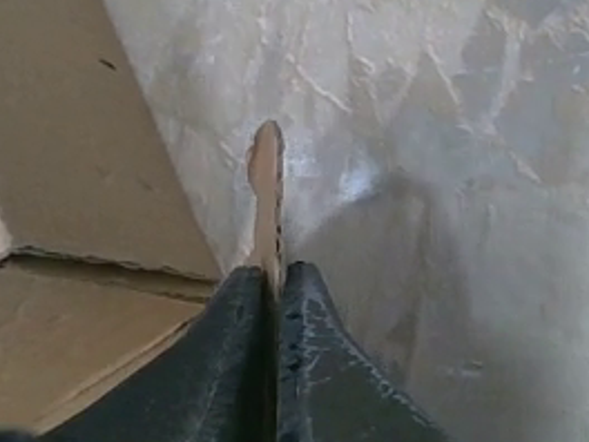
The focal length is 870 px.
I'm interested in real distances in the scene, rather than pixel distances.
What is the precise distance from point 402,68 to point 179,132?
0.173 ft

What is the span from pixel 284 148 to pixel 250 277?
0.165 feet

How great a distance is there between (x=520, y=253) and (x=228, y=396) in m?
0.083

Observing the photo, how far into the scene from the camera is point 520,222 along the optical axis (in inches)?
6.27

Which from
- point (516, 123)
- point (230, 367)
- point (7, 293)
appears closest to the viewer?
point (230, 367)

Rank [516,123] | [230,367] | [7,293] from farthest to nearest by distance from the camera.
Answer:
[516,123] > [7,293] > [230,367]

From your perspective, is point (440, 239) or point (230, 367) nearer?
point (230, 367)

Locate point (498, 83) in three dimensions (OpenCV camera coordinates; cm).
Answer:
(3.9, -2.7, 16.5)

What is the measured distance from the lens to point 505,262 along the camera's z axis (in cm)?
15.9

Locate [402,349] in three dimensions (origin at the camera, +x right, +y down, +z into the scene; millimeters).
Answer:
(20, 24, 165)

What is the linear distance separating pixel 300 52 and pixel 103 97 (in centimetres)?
4.2

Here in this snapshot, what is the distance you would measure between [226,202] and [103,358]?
0.132 ft

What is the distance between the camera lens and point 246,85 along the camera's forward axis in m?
0.189

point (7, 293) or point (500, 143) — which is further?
point (500, 143)

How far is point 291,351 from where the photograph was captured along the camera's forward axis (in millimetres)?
106

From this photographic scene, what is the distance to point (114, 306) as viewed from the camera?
169 millimetres

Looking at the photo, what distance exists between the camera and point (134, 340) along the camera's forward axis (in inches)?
6.84

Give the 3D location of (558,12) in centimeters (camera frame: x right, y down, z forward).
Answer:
(5.1, -4.0, 16.2)

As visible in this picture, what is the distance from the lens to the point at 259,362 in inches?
4.02

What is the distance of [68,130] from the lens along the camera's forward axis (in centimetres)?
16.0

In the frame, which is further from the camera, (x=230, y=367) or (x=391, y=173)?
(x=391, y=173)

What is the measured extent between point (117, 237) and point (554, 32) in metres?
0.090

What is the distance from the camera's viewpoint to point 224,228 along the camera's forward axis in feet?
0.608
